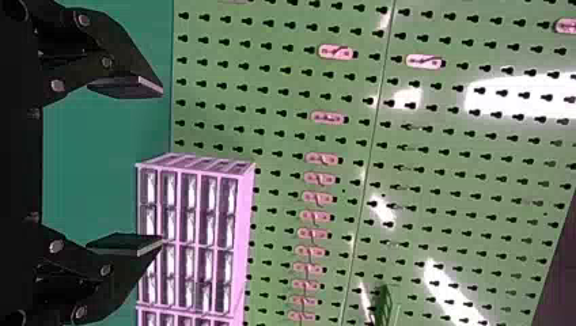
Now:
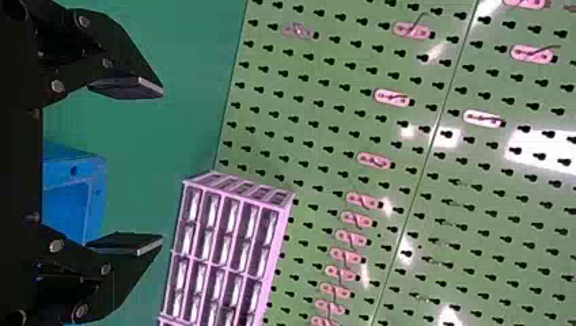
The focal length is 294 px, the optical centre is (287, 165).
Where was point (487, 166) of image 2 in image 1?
[434, 107]
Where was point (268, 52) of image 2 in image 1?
[205, 21]
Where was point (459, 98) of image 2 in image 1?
[400, 44]
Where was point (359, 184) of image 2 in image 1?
[317, 143]
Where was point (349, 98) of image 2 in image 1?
[294, 58]
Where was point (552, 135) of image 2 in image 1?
[488, 68]
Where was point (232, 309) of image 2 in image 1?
[208, 283]
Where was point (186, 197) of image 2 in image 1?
[142, 181]
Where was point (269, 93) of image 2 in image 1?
[213, 64]
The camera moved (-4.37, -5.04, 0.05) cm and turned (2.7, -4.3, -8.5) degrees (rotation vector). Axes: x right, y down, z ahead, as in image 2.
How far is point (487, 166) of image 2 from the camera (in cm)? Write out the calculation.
In image 1: (434, 107)
Lens distortion: small
Without the rotation = (434, 107) rotated by (-2.7, 4.3, 8.5) degrees = (468, 144)
Disparity in y = 144 - 166 = -22 px
Pixels from centre = 144 - 165 = -21 px
Depth = (focal length · move down - pixels from centre · move ahead) / disparity = (294 · (-5.04) - (-21) · 0.05) / (-22) = (-1481.76 - (-1.05)) / (-22) = -1480.71 / (-22) = 67.3 cm
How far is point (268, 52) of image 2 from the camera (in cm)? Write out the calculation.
In image 1: (205, 21)
Lens distortion: small
Without the rotation = (205, 21) rotated by (-2.7, 4.3, 8.5) degrees = (250, 31)
Disparity in y = 31 - 52 = -21 px
Pixels from centre = 31 - 165 = -134 px
Depth = (focal length · move down - pixels from centre · move ahead) / disparity = (294 · (-5.04) - (-134) · 0.05) / (-21) = (-1481.76 - (-6.7)) / (-21) = -1475.06 / (-21) = 70.2 cm
